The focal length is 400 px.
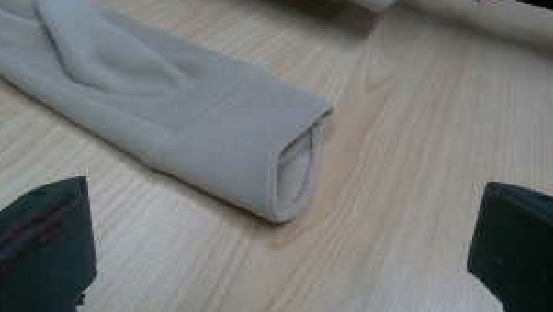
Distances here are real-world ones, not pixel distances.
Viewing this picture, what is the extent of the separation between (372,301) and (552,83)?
22.8cm

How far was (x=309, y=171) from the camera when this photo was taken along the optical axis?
174 mm

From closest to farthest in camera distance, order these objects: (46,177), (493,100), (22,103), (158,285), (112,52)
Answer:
(158,285) → (46,177) → (22,103) → (112,52) → (493,100)

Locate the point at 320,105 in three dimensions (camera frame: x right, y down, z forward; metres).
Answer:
(0.021, -0.024, 0.195)

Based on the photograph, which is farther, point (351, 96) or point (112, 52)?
point (351, 96)

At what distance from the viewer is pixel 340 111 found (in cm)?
21.7

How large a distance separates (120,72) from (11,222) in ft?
0.492

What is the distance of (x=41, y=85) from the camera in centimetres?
18.3

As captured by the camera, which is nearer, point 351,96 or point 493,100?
point 351,96

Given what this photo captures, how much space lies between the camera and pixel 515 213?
0.078 m

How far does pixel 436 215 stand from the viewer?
6.74 inches

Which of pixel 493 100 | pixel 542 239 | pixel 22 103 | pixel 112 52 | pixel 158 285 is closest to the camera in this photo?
pixel 542 239

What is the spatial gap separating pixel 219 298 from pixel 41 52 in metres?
0.167

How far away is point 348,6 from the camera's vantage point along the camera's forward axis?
32.7cm

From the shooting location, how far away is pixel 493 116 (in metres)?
0.238

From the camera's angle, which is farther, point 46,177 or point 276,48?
point 276,48

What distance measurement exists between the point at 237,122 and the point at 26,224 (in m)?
0.122

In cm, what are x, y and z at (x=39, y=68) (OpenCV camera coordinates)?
(-12.0, -4.4, 19.4)

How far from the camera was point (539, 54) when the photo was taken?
31.2 centimetres

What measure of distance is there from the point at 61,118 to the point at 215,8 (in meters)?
0.151

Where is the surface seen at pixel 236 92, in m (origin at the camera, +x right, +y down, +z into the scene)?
(-0.020, -0.031, 0.199)

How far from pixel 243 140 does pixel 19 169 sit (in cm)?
9.1

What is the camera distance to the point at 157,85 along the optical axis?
0.198 meters
